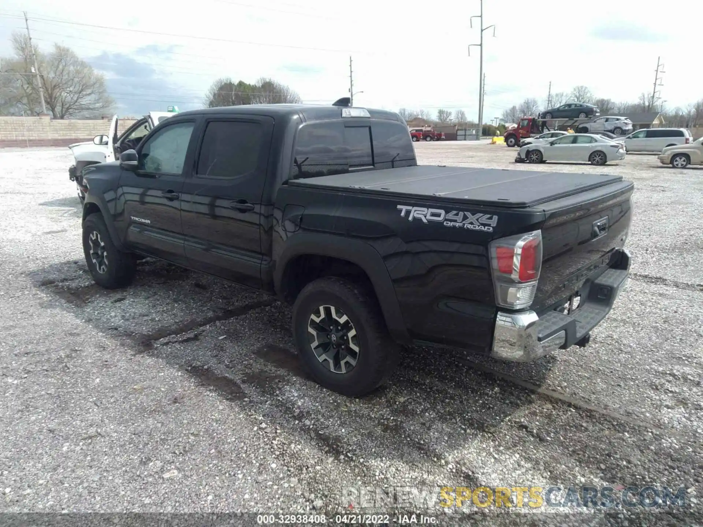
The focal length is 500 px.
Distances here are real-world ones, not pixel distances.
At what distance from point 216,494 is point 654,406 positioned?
2887 millimetres

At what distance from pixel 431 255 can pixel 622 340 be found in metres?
2.58

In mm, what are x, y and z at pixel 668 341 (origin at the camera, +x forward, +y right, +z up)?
(4348, 2781, -683)

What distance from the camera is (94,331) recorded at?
468 cm

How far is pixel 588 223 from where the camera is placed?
3.12m

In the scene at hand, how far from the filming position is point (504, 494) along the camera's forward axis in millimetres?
2621

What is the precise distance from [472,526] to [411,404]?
3.50 feet

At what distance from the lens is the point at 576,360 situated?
405 cm

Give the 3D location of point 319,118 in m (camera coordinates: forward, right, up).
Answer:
(4.05, -0.26, 1.18)

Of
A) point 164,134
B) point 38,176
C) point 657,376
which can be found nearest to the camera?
point 657,376

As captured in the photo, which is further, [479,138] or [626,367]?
[479,138]

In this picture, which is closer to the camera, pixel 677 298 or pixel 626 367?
pixel 626 367

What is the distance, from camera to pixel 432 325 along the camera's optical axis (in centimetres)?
294

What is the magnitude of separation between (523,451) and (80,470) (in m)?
2.56

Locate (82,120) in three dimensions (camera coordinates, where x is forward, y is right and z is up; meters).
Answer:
(52.69, -28.64, 15.21)

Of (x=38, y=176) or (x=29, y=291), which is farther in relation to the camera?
(x=38, y=176)

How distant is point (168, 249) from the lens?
4.81 m

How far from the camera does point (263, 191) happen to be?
379 cm

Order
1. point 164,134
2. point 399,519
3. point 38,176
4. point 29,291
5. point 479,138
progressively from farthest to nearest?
point 479,138 → point 38,176 → point 29,291 → point 164,134 → point 399,519

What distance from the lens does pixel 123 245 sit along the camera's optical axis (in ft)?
17.9

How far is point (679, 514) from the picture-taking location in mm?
2477

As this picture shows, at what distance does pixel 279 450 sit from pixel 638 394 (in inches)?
99.8

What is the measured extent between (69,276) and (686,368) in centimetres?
675
